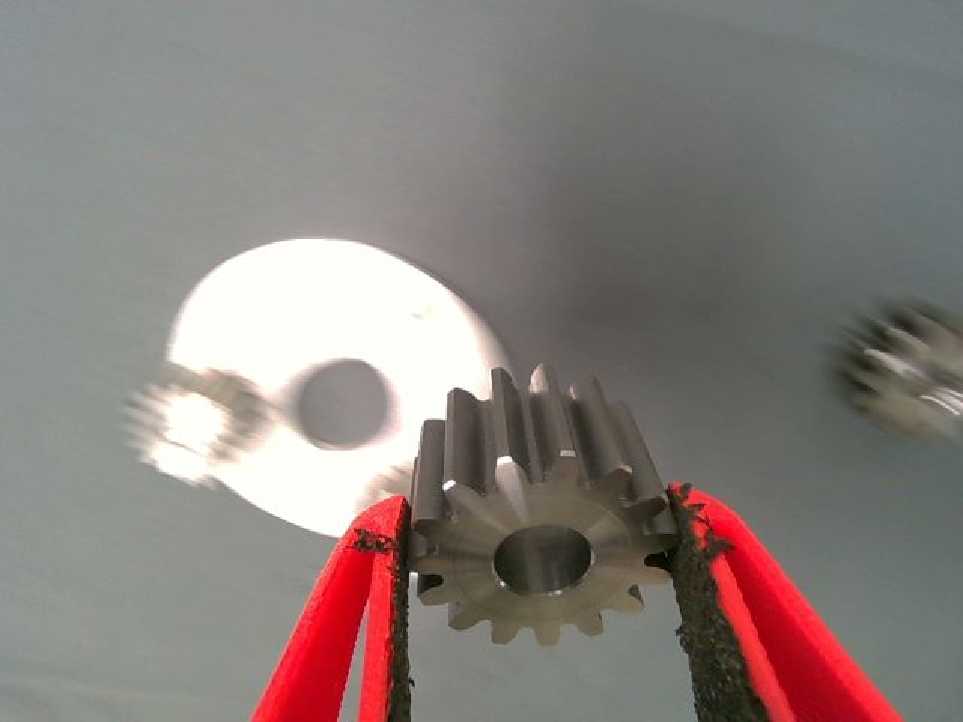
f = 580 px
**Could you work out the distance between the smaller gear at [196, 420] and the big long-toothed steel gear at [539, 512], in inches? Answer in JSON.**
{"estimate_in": 7.1}

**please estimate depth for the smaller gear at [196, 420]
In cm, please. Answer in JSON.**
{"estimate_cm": 21.9}

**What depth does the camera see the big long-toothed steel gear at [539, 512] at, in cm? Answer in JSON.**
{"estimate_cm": 8.4}

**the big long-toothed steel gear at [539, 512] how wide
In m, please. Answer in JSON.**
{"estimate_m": 0.037}

